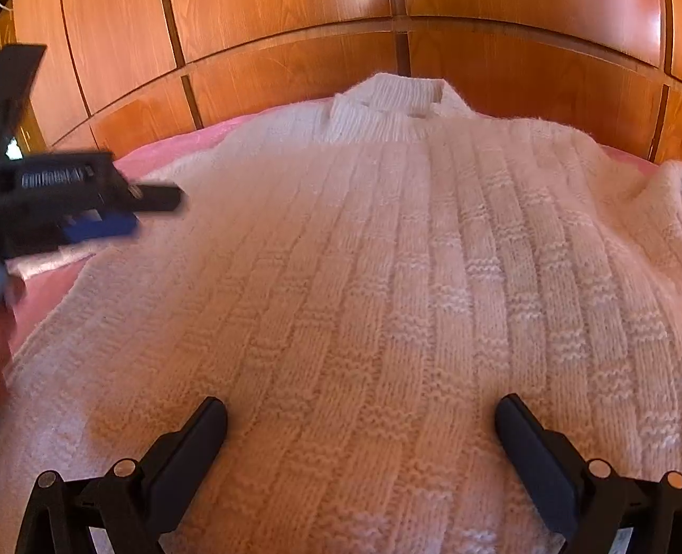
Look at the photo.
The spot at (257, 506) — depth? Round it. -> 3 inches.
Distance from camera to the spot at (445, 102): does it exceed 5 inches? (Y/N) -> Y.
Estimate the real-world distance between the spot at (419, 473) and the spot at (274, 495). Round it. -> 2 inches.
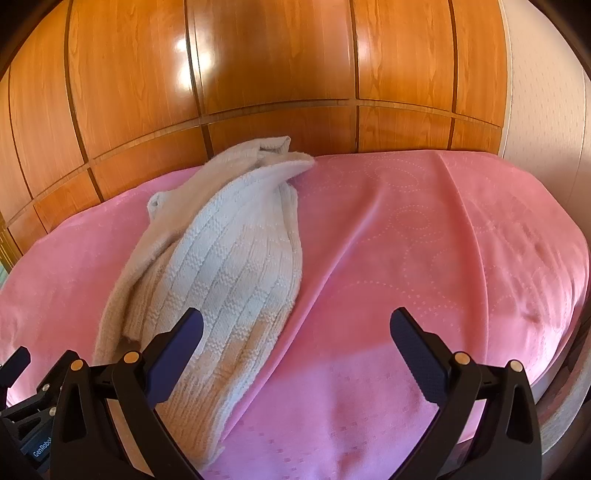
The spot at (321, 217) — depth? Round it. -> 13 inches.
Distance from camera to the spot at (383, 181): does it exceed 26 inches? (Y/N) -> N.
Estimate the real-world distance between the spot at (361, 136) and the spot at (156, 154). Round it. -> 22 inches.
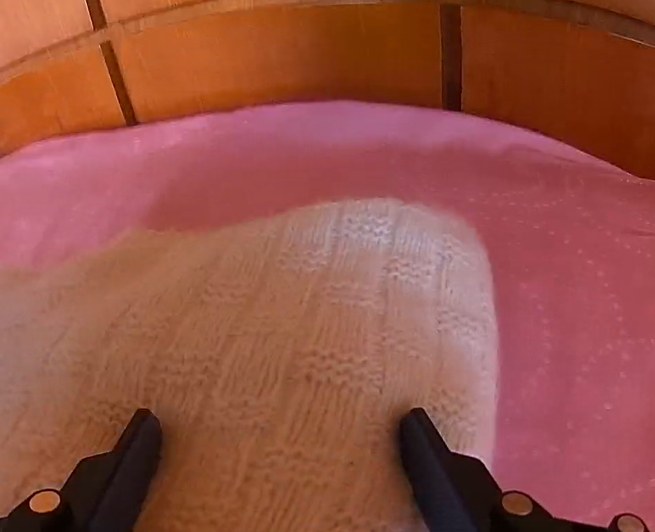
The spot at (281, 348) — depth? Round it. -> 5 inches.
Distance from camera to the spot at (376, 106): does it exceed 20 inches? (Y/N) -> N.
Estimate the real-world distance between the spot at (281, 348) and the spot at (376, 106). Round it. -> 12 inches.
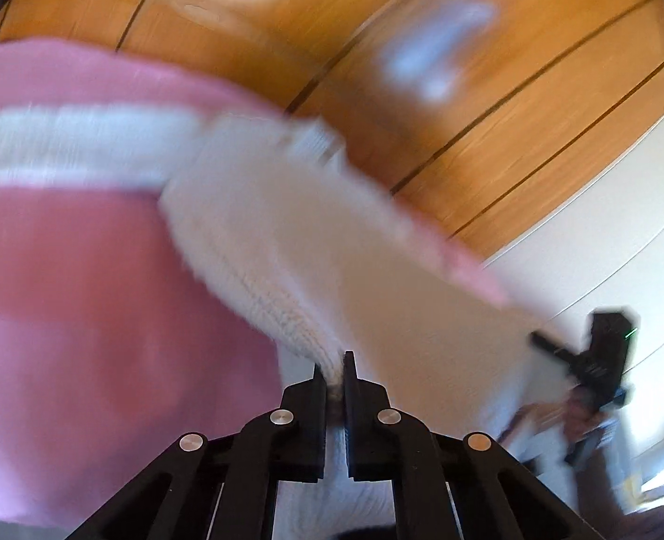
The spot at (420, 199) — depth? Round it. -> 34 inches.
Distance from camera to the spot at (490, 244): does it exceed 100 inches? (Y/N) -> N.
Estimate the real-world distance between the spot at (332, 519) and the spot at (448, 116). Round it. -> 31 inches.
